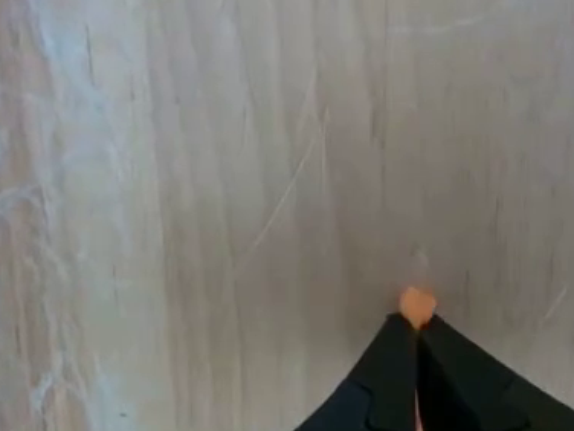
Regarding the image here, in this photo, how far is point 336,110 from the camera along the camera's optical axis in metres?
0.097

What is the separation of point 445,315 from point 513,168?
33 mm

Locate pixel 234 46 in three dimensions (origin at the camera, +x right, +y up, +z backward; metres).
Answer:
(-0.009, 0.032, -0.097)

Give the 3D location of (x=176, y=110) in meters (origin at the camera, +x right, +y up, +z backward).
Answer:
(-0.021, 0.020, -0.101)

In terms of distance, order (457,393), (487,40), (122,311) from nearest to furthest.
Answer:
(457,393), (487,40), (122,311)

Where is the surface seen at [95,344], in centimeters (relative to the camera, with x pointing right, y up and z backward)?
(-4.1, -2.8, -11.3)

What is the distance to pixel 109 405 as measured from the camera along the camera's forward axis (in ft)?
0.378

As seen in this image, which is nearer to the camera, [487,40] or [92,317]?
[487,40]

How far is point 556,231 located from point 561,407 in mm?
45

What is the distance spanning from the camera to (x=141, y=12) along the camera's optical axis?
99mm

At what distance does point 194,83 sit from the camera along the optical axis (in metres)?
0.100

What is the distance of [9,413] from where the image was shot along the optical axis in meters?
0.119

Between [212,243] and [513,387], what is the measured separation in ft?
0.211

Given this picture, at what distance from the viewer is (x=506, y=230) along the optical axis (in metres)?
0.095

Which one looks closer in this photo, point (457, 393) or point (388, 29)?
point (457, 393)

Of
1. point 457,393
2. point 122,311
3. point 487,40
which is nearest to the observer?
point 457,393

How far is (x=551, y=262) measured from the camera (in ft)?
0.311

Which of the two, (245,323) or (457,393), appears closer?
(457,393)

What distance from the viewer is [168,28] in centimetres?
9.9

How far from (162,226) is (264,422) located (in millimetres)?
49

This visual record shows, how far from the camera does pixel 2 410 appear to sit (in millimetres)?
119

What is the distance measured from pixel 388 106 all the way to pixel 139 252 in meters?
0.059
